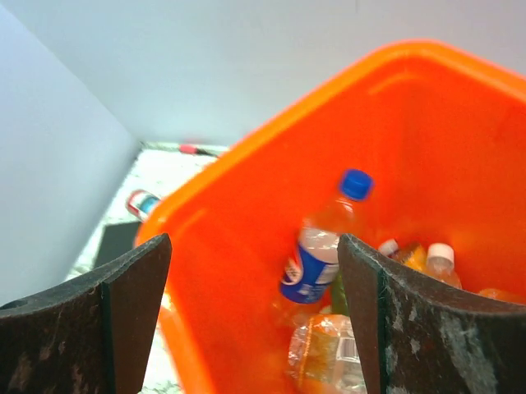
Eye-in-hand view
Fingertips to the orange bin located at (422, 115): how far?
234 mm

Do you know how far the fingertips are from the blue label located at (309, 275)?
212 mm

